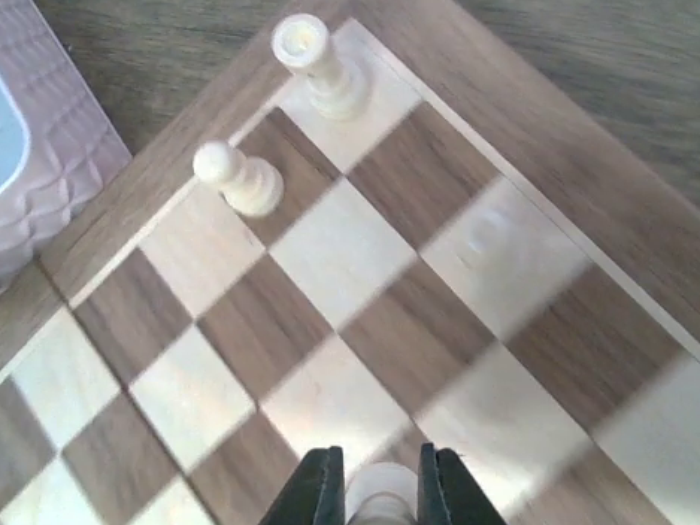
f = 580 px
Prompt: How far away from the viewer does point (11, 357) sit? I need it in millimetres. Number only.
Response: 184

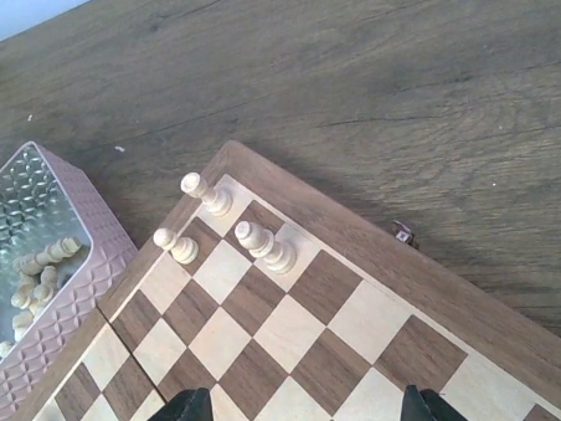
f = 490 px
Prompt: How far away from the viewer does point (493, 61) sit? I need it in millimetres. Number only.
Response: 285

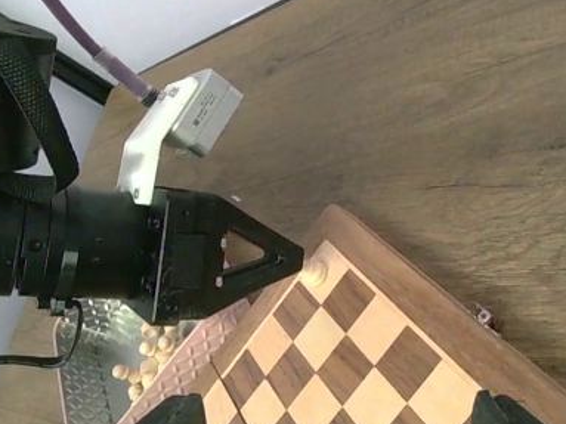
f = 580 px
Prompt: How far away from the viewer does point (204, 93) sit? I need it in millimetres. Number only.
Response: 298

